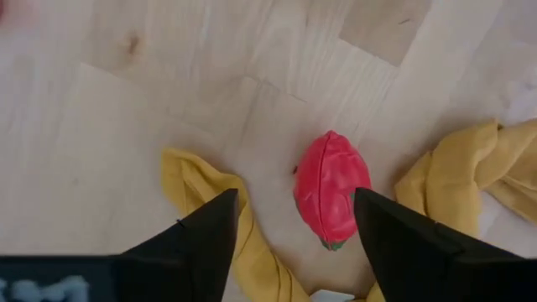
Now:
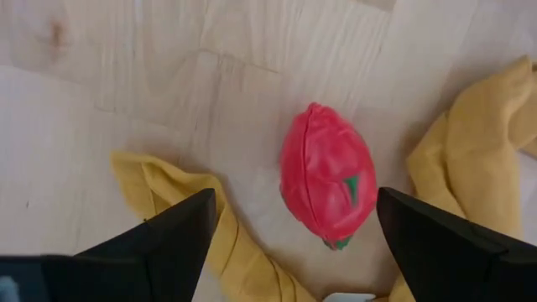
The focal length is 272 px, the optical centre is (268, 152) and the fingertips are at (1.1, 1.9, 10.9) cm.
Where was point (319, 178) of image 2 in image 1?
[329, 191]
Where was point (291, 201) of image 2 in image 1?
[302, 206]
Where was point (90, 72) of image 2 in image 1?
[154, 79]
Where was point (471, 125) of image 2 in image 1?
[448, 165]
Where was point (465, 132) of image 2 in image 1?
[443, 170]
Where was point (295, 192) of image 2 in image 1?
[308, 199]
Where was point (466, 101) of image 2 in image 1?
[446, 145]
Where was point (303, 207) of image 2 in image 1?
[312, 212]
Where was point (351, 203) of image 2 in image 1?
[351, 213]
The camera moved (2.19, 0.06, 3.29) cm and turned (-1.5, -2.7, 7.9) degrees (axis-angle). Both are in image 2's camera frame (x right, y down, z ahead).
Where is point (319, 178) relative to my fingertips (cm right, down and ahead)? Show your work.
Match in image 1: (329, 191)
Lens distortion: small
With the camera's turn undone = (329, 191) rotated by (1.5, 2.7, -7.9) degrees = (347, 175)
Shift in x = 347 - 319 = 28 px
Pixels from centre = 347 - 268 = 79 px
Depth = (focal length × move right - pixels from centre × move ahead) / shift = (272 × 2.19 - 79 × 3.29) / 28 = (595.68 - 259.91) / 28 = 335.77 / 28 = 12.0 cm
Right of the camera = (x - centre x) × depth / focal length = (319 - 268) × 12.0 / 272 = 2.2 cm
Down from the camera = (y - centre y) × depth / focal length = (178 - 152) × 12.0 / 272 = 1.1 cm
Offset = (right, down, depth) - fingertips = (2.2, 1.1, 12.0) - (1.1, 1.9, 10.9) = (1.1, -0.8, 1.1) cm
Between the fingers? maybe
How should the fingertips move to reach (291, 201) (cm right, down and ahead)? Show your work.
Match in image 1: (302, 206)
Lens distortion: small
With the camera's turn undone = (302, 206) rotated by (1.5, 2.7, -7.9) degrees = (322, 193)
Shift in x = 322 - 291 = 31 px
Pixels from centre = 322 - 268 = 54 px
Depth = (focal length × move right - pixels from centre × move ahead) / shift = (272 × 2.19 - 54 × 3.29) / 31 = (595.68 - 177.66) / 31 = 418.02 / 31 = 13.5 cm
Right of the camera = (x - centre x) × depth / focal length = (291 - 268) × 13.5 / 272 = 1.1 cm
Down from the camera = (y - centre y) × depth / focal length = (201 - 152) × 13.5 / 272 = 2.4 cm
Offset = (right, down, depth) - fingertips = (1.1, 2.4, 13.5) - (1.1, 1.9, 10.9) = (0.0, 0.5, 2.6) cm
Between the fingers? no
